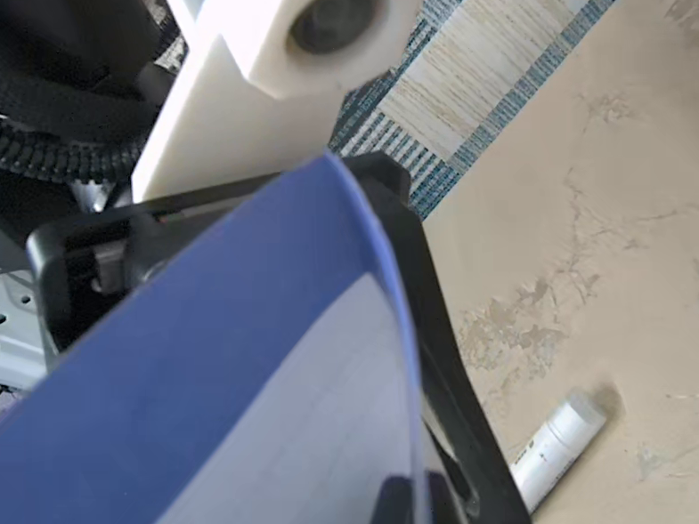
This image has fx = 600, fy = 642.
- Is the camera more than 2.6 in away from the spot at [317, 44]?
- Yes
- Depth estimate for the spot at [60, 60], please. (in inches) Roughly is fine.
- 7 in
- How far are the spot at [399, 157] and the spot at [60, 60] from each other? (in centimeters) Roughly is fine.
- 56 cm
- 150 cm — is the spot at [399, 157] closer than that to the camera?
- Yes
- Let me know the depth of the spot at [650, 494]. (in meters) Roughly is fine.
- 0.31 m
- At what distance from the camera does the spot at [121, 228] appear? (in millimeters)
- 149 mm
